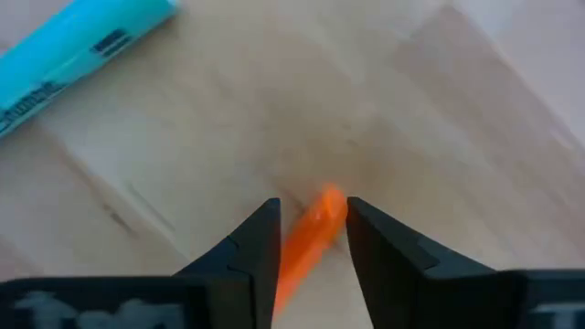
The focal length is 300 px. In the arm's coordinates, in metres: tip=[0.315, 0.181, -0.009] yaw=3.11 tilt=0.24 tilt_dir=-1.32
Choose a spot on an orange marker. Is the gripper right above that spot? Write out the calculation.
Orange marker: at (310, 237)
Where the gripper would land: (319, 212)
Gap right in the picture ≈ -0.004 m
Gap up in the picture ≈ -0.007 m
Picture right, in the arm's axes = (cos(yaw), sin(yaw)) = (cos(3.11), sin(3.11)) = (-1.000, 0.032)
Picture up, in the arm's axes = (-sin(yaw), cos(yaw)) = (-0.032, -1.000)
Move = gap right × picture right + gap up × picture up = -0.004 × (-1.000, 0.032) + (-0.007) × (-0.032, -1.000) = (0.004, 0.007) m
New position = tip + move = (0.315, 0.181) + (0.004, 0.007) = (0.319, 0.188) m
Distance to move = √(0.004² + 0.007²) = 0.008 m
Lined up (within 0.02 m)? 0.008 < 0.02, so yes
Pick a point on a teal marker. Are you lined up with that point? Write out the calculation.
Teal marker: at (69, 49)
Where the gripper would land: (319, 212)
Gap right in the picture ≈ -0.078 m
Gap up in the picture ≈ 0.055 m
Picture right, in the arm's axes = (cos(yaw), sin(yaw)) = (cos(3.11), sin(3.11)) = (-1.000, 0.032)
Picture up, in the arm's axes = (-sin(yaw), cos(yaw)) = (-0.032, -1.000)
Move = gap right × picture right + gap up × picture up = -0.078 × (-1.000, 0.032) + 0.055 × (-0.032, -1.000) = (0.076, -0.057) m
New position = tip + move = (0.315, 0.181) + (0.076, -0.057) = (0.391, 0.124) m
Distance to move = √(0.076² + (-0.057)²) = 0.095 m
Lined up (within 0.02 m)? 0.095 ≥ 0.02, so no
